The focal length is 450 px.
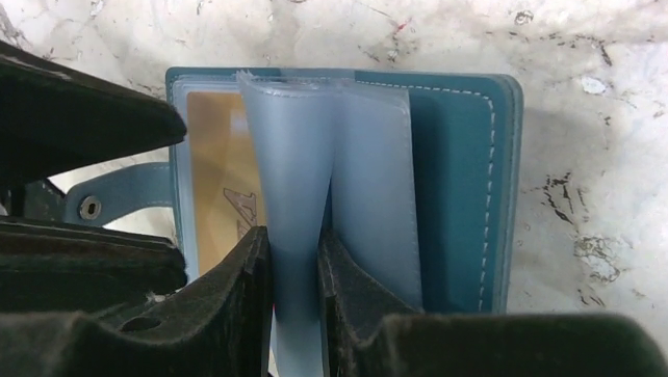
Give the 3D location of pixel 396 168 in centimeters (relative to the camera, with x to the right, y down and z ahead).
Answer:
(1.4, -0.4, 10.0)

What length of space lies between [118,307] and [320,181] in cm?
5.8

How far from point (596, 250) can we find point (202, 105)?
12.9 cm

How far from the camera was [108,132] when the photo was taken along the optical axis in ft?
0.419

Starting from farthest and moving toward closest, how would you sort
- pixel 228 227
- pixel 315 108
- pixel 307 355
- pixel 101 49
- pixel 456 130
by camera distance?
pixel 101 49 → pixel 228 227 → pixel 307 355 → pixel 315 108 → pixel 456 130

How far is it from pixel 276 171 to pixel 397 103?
0.127ft

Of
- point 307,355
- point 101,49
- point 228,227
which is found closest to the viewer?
point 307,355

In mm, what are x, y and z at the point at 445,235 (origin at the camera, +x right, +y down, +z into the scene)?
(23, 10, 95)

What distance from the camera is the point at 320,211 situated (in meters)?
0.123

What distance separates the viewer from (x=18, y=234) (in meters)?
0.083

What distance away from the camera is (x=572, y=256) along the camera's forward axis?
0.119 m

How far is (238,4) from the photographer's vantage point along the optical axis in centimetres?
16.0

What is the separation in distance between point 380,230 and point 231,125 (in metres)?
0.071

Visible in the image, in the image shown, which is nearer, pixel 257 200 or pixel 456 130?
pixel 456 130

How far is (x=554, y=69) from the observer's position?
112mm

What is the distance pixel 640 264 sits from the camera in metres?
0.112

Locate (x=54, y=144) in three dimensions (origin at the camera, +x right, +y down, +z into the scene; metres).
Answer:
(-0.081, -0.013, 0.126)

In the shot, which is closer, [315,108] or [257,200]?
[315,108]

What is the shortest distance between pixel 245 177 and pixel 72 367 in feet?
0.408

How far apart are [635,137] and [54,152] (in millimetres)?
153

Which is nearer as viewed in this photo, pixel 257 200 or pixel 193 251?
pixel 257 200

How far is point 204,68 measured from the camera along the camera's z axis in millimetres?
164

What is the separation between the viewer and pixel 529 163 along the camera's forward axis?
4.74 inches
